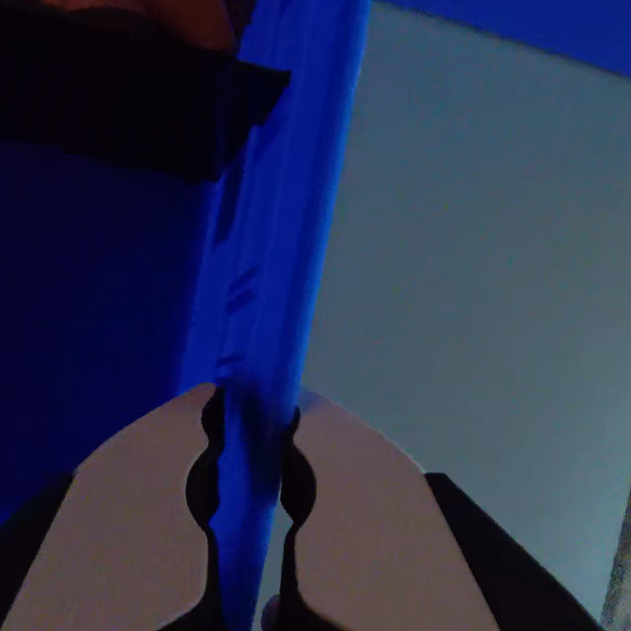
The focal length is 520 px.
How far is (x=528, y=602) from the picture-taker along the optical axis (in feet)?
0.223

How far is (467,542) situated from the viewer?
7.8cm

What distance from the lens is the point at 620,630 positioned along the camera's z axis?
996 millimetres

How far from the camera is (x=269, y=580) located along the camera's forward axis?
0.190 metres

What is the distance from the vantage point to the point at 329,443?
0.099 m

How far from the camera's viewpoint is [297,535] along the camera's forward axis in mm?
77

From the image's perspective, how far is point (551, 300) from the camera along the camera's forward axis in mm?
252

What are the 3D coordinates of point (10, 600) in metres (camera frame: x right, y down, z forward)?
(-0.041, 0.038, 0.060)

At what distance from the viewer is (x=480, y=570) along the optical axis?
0.238 feet

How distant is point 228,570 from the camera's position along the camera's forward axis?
0.113m
